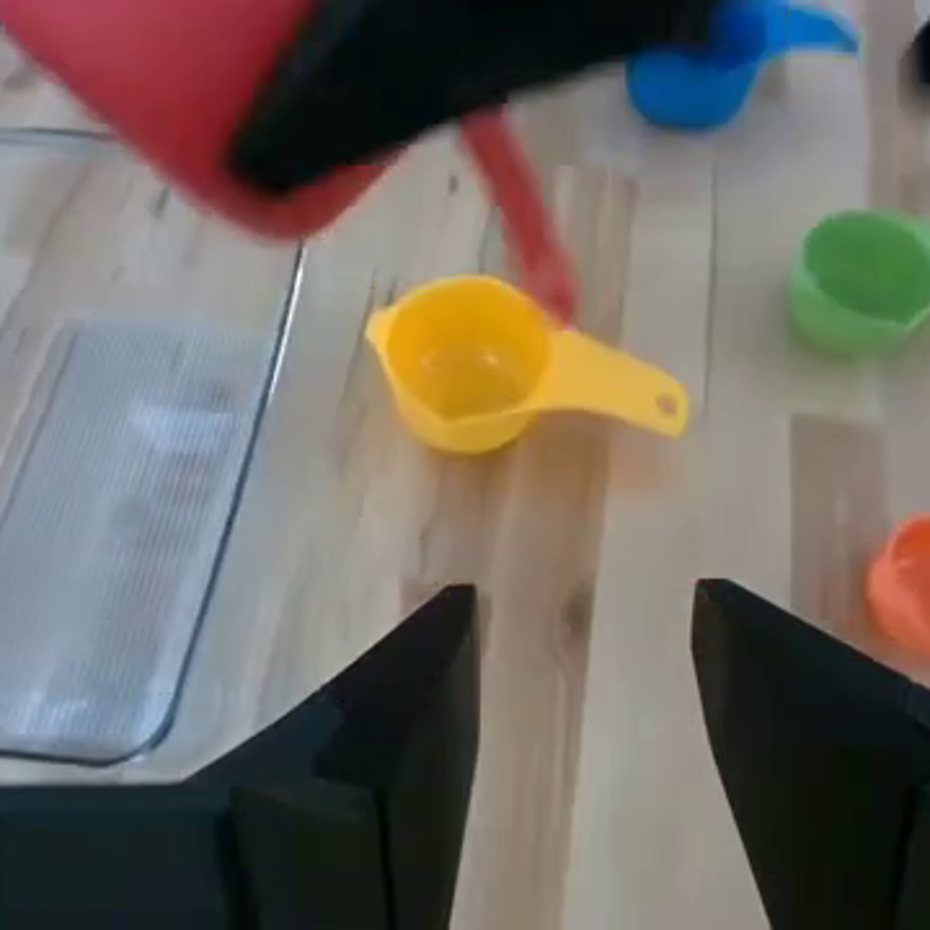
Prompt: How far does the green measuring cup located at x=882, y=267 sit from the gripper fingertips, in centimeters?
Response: 39.5 centimeters.

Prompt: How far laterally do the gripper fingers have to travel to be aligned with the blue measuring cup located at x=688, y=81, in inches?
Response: Right by 3.5 inches.

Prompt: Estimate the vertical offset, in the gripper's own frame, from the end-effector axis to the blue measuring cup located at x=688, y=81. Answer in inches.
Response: Up by 4.1 inches.

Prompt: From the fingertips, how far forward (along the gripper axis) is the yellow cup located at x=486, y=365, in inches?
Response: 11.9 inches.

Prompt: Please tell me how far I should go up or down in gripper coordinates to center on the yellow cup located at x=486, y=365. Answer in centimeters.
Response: Down by 3.4 centimeters.

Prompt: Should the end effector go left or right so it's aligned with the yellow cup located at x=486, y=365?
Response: Left.

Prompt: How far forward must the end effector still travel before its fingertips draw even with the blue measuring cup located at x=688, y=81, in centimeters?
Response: 42.1 centimeters.

